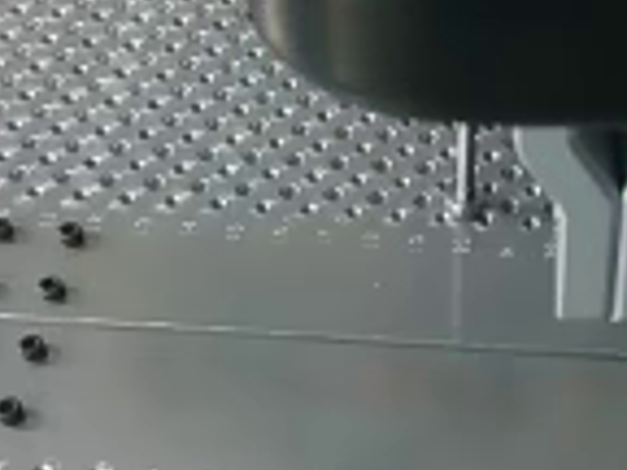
[request] How far off is the surface at (89,67) from whoever took this picture? Reply in plain English.
[reply] About 66.4 cm.
[request] Check whether the distance from the camera to the surface at (376,411) exceeds 22 cm. Write 1 for yes and 0 for no.
[reply] 1
[request] How far away from the viewer does the surface at (246,163) sit? Reply in plain English.
[reply] Estimated at 61.6 cm.
